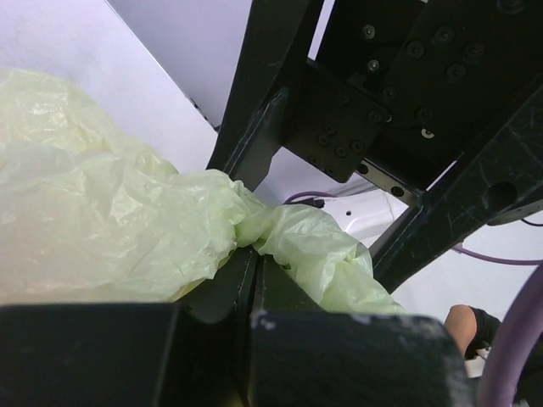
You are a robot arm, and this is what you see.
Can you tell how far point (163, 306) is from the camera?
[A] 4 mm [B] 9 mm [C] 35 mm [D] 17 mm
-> C
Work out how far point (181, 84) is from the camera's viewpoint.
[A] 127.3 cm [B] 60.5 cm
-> B
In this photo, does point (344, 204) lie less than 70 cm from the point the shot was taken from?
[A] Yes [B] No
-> A
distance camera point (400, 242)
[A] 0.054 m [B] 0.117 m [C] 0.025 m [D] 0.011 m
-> B
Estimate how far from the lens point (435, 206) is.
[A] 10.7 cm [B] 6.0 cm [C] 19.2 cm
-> A
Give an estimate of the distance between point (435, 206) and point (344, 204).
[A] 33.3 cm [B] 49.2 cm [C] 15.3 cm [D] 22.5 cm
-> A
